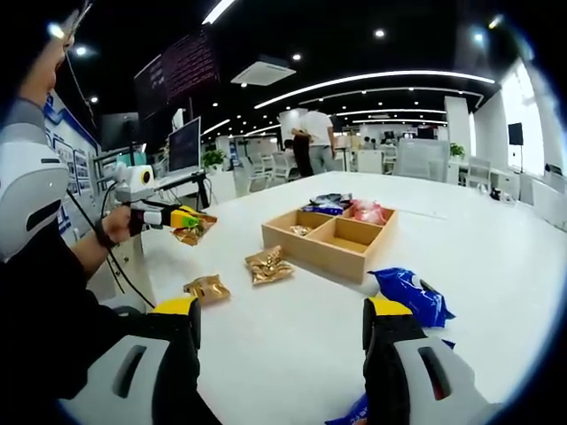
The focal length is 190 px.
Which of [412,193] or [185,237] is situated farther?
[412,193]

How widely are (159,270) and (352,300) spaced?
350mm

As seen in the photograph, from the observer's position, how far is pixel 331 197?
0.404 m

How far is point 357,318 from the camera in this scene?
6.96 inches

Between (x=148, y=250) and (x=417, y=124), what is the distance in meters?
7.093

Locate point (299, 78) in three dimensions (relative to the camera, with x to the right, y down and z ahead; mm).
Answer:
(416, -3267, 3540)

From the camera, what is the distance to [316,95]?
179.74 inches

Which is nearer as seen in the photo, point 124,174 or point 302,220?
point 124,174

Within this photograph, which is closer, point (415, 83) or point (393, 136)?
point (415, 83)

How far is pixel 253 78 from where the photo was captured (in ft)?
9.186

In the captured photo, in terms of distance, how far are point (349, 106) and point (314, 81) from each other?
194.0 cm

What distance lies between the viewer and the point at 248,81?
114.34 inches

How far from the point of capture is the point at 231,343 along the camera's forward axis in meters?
0.162

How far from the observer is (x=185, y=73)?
22.39 inches

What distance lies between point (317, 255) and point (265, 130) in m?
5.402

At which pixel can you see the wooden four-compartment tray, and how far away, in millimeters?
[312,251], 277 millimeters

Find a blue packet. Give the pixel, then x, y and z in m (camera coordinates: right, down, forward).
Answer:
[407, 297], at (0.137, 0.089, 0.155)

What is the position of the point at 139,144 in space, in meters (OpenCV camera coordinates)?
(-1.331, -0.664, 1.269)

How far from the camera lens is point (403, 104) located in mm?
4345
